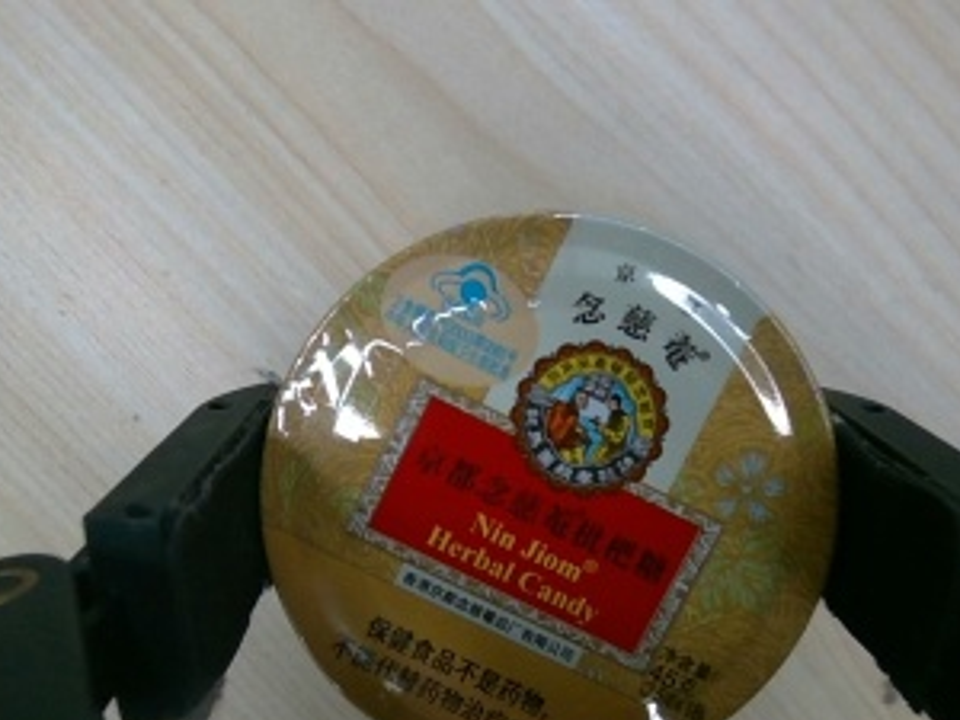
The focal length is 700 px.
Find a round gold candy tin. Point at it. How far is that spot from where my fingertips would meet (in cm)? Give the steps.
Where the fingertips would meet: at (530, 424), depth ≈ 11.2 cm
Round gold candy tin: at (552, 494), depth ≈ 7.2 cm
Forward = object depth - fingertip depth = 7.2 - 11.2 = -4.0 cm
Right of the fingertips ≈ -0.1 cm
Down from the fingertips ≈ 0.5 cm
Distance = sqrt(forward^2 + right^2 + down^2) = sqrt((-4.0)^2 + (-0.1)^2 + 0.5^2) = 4.0 cm
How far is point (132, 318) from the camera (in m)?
0.137
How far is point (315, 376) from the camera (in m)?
0.073
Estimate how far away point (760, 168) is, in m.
0.138
